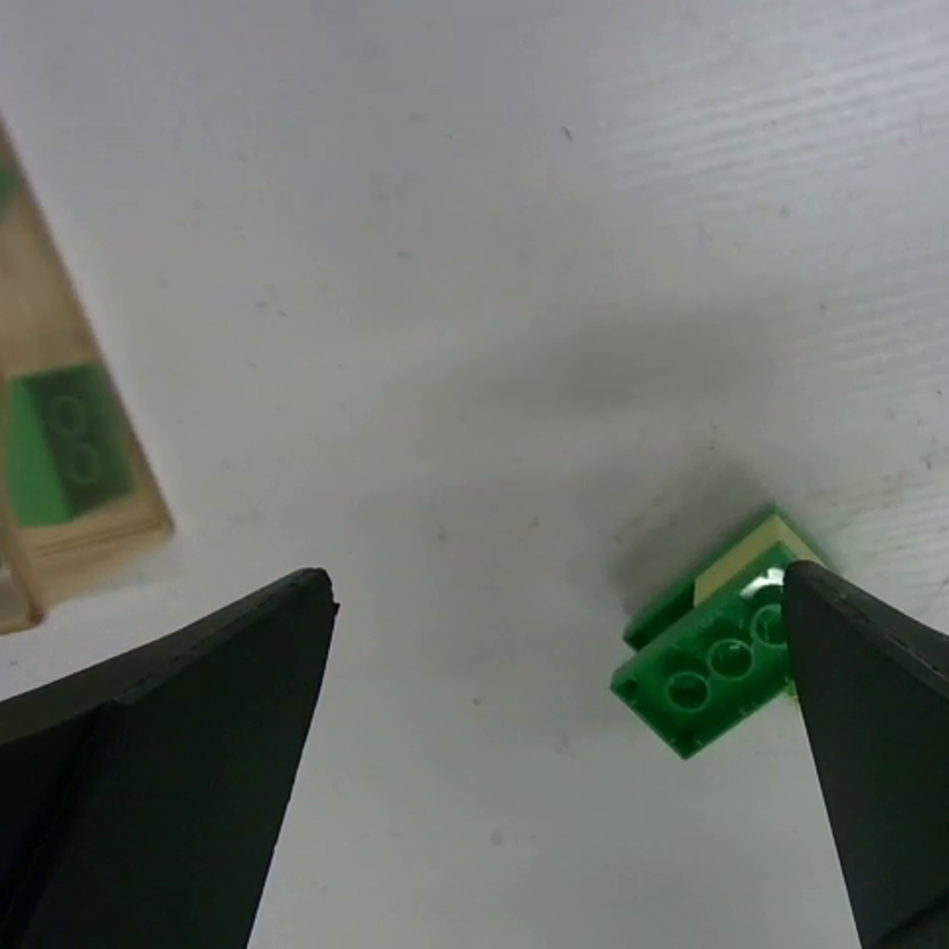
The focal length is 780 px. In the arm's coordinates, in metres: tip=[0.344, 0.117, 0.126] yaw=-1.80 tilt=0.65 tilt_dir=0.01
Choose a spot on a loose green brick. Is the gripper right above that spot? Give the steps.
Loose green brick: pixel (708, 677)
Going straight down, the gripper lands at: (623, 466)
Gap right in the picture ≈ 0.028 m
Gap up in the picture ≈ -0.051 m
Picture right, in the arm's axes = (cos(yaw), sin(yaw)) = (cos(-1.80), sin(-1.80)) = (-0.227, -0.974)
Picture up, in the arm's axes = (-sin(yaw), cos(yaw)) = (0.974, -0.227)
Move = gap right × picture right + gap up × picture up = 0.028 × (-0.227, -0.974) + (-0.051) × (0.974, -0.227) = (-0.056, -0.016) m
New position = tip + move = (0.344, 0.117) + (-0.056, -0.016) = (0.288, 0.101) m
Length of the move = √((-0.056)² + (-0.016)²) = 0.058 m
Lined up (within 0.02 m)? 0.058 ≥ 0.02, so no
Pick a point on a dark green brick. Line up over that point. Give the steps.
Dark green brick: pixel (66, 445)
Going straight down, the gripper lands at: (623, 466)
Gap right in the picture ≈ -0.171 m
Gap up in the picture ≈ 0.008 m
Picture right, in the arm's axes = (cos(yaw), sin(yaw)) = (cos(-1.80), sin(-1.80)) = (-0.227, -0.974)
Picture up, in the arm's axes = (-sin(yaw), cos(yaw)) = (0.974, -0.227)
Move = gap right × picture right + gap up × picture up = -0.171 × (-0.227, -0.974) + 0.008 × (0.974, -0.227) = (0.047, 0.165) m
New position = tip + move = (0.344, 0.117) + (0.047, 0.165) = (0.391, 0.282) m
Length of the move = √(0.047² + 0.165²) = 0.172 m
Lined up already (within 0.02 m)? 0.172 ≥ 0.02, so no
